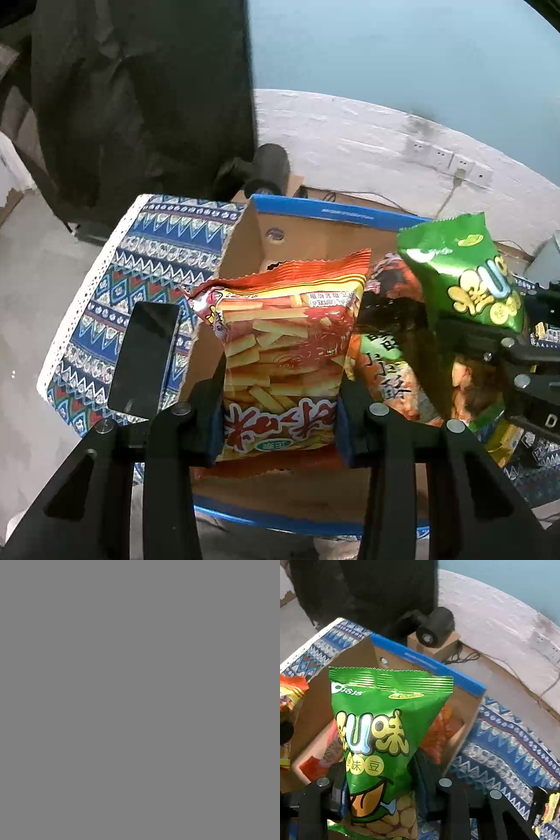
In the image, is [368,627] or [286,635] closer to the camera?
[368,627]

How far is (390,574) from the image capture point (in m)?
0.498

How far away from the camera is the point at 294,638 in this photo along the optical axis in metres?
1.061

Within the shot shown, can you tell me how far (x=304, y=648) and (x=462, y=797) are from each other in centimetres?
53.2

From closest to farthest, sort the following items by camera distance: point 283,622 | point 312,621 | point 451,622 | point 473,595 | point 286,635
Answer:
point 473,595 < point 451,622 < point 312,621 < point 286,635 < point 283,622

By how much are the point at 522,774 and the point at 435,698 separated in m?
0.288

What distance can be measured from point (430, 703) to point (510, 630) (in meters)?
0.789

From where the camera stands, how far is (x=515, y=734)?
0.288 meters

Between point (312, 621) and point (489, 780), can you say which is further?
point (312, 621)

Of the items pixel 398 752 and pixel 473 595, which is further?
pixel 473 595

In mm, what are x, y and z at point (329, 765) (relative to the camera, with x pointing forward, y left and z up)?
(218, 132, -99)

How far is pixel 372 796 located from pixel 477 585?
32.64 inches

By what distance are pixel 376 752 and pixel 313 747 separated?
268 millimetres

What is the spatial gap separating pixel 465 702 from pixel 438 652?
0.562 metres

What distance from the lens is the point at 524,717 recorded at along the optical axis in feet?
2.473

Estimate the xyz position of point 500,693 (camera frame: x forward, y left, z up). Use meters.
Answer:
(0.817, -0.418, 0.038)

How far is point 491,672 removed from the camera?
2.876 feet

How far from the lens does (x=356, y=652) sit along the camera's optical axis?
28.8 centimetres

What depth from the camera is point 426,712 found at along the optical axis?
0.091 m

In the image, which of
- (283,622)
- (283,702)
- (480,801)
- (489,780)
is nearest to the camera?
(480,801)

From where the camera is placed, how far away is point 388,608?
61.0cm

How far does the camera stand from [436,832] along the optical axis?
0.676 ft

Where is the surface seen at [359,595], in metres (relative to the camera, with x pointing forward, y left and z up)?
(0.473, 0.181, 0.354)
